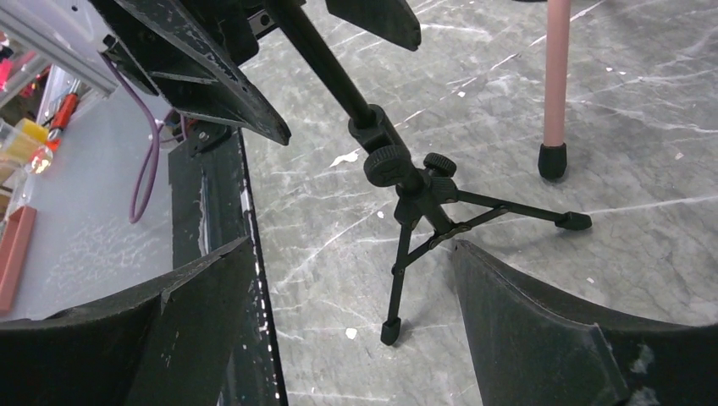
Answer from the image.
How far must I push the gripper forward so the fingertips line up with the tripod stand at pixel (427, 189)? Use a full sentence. Measured along the approach axis, the fingertips are short of the tripod stand at pixel (427, 189) by 6.5 cm.
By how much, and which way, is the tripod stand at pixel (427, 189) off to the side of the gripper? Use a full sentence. The TCP must translate sideways to align with the tripod stand at pixel (427, 189), by 4.2 cm to the right.
